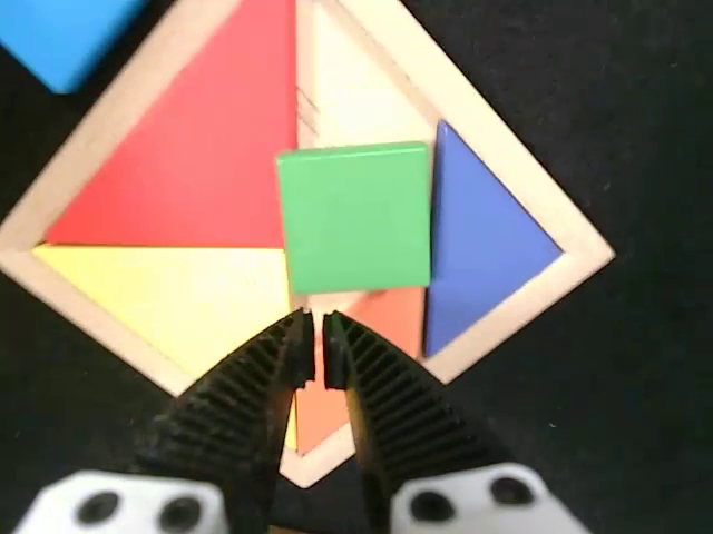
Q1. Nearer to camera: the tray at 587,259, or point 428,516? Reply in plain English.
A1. Of the tray at 587,259 and point 428,516, nearest the camera position is point 428,516.

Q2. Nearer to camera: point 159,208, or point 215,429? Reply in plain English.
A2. Of point 159,208 and point 215,429, nearest the camera position is point 215,429.

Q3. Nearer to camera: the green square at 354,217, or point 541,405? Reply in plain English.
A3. Of the green square at 354,217 and point 541,405, nearest the camera position is the green square at 354,217.

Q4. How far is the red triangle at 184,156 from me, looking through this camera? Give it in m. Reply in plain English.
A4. The red triangle at 184,156 is at a depth of 0.127 m.

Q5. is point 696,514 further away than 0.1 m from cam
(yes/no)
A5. yes

